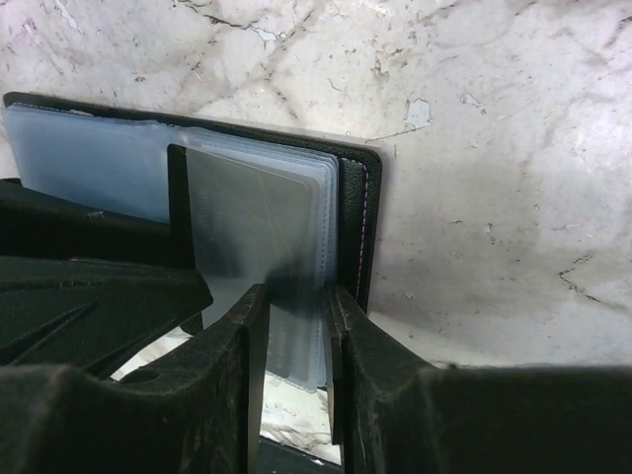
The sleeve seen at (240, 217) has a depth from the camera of 144 mm.
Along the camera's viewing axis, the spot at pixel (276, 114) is 132 mm out.
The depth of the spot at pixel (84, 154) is 162 mm.
